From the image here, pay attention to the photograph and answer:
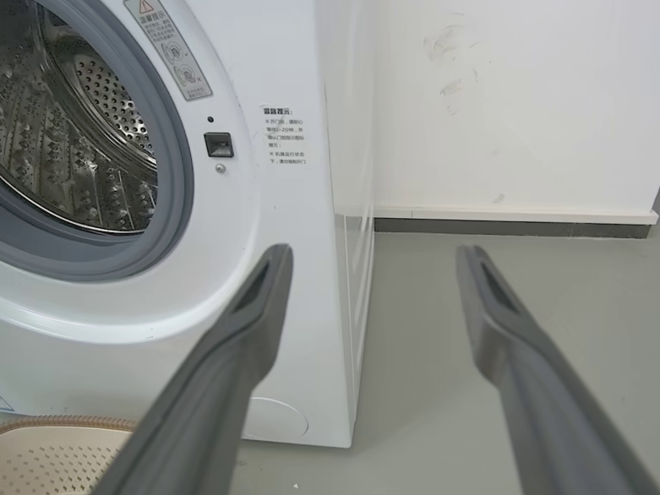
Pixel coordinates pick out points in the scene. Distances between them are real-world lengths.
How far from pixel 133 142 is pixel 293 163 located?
0.473 m

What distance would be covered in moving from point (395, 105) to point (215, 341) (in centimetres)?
89.6

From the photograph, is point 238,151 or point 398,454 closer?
point 238,151

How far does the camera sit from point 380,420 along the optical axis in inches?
26.26

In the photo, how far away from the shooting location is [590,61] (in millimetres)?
767

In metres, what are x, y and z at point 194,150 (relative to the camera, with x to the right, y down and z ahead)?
(-0.119, -0.086, 0.378)

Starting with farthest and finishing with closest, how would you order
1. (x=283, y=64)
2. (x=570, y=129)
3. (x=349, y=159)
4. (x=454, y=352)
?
(x=570, y=129) → (x=454, y=352) → (x=349, y=159) → (x=283, y=64)

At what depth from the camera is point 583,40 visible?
2.463ft

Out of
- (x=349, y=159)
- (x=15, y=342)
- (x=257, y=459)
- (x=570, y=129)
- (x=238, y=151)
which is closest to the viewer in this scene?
(x=238, y=151)

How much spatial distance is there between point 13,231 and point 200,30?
1.210 ft

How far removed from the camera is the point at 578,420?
0.221 feet

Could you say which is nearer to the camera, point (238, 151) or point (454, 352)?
point (238, 151)

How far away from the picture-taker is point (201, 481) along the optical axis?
6.3 centimetres

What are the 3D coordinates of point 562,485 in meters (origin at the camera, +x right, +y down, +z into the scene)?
(0.036, 0.037, 0.062)

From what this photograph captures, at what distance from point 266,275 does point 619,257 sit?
1.079 metres

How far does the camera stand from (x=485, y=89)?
2.756 feet

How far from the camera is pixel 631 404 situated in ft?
2.095

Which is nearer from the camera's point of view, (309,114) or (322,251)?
(309,114)

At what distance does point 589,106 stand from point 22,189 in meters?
0.996

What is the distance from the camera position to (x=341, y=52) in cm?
37.6

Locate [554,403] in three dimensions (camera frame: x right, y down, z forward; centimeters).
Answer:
(4.0, 2.8, 7.2)

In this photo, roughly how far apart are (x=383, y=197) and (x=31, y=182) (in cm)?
69.5

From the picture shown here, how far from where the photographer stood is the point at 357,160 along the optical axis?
0.547 m
